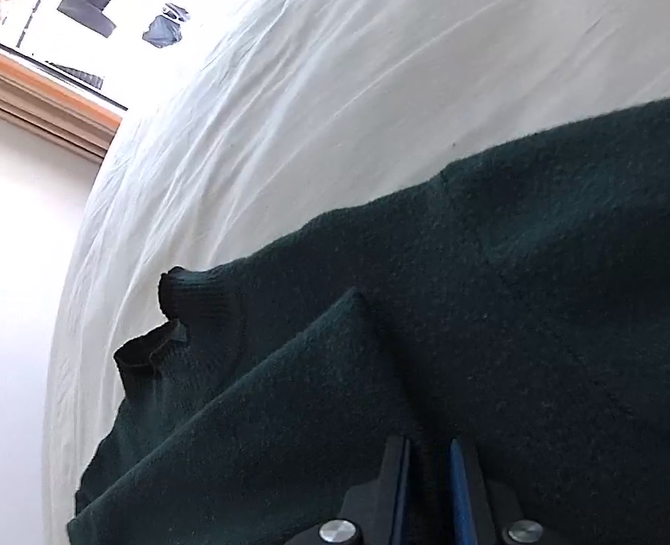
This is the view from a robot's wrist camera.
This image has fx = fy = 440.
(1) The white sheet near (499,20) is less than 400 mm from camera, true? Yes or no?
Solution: Yes
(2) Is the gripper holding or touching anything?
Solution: Its fingertips are over the dark green fabric and may be touching it, but they are open and don't clearly grip anything.
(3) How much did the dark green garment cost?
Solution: Can't tell from the photo.
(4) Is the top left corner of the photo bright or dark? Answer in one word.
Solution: Bright
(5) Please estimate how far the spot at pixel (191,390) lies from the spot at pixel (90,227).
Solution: I get 705 mm.
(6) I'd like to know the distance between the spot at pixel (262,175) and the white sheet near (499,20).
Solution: Just about 163 mm.
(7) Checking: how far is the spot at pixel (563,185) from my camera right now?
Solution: Around 118 mm.
